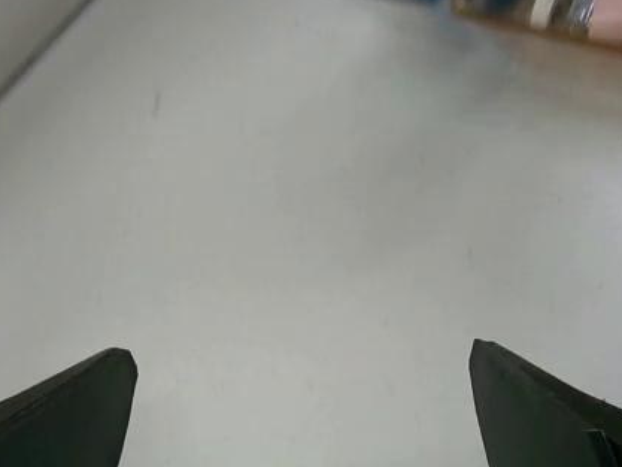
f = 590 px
### Could you check if the surface at (255,425) is closer to the camera than 600 mm?
yes

### Pick the nearer of the surface at (519,12) and the surface at (146,44).
the surface at (519,12)

### Which one is closer up, the surface at (254,230) or the surface at (442,434)?
the surface at (442,434)

